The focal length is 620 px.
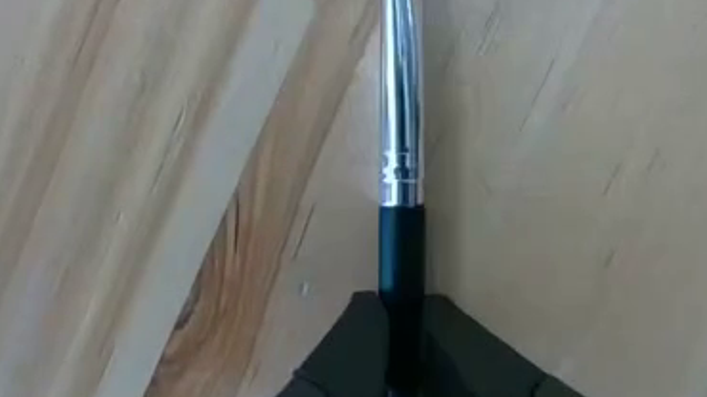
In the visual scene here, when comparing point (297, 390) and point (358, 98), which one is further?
point (358, 98)

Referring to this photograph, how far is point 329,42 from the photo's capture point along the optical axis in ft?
0.296

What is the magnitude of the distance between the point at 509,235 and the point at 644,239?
0.068 feet

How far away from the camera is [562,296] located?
9.5 centimetres

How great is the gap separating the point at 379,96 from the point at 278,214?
0.023 meters

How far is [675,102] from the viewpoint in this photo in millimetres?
92

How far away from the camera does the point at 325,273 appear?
0.094m

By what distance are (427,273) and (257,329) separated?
0.027 m

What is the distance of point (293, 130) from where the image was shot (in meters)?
0.091

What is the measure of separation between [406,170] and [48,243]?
0.179 feet

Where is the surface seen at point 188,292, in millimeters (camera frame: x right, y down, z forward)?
(-25, 14, 94)

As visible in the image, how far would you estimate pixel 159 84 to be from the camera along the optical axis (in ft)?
0.297

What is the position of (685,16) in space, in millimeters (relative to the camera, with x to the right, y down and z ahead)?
(48, -26, 90)

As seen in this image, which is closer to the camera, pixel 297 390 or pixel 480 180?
pixel 297 390

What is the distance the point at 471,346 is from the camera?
83 millimetres

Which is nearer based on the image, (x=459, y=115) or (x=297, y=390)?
(x=297, y=390)

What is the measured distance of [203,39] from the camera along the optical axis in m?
0.090

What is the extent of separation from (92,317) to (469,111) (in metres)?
0.065

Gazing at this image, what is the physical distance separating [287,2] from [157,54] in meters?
0.020

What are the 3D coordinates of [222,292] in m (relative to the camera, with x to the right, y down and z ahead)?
(-0.020, 0.014, 0.094)

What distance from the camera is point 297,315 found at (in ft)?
0.309
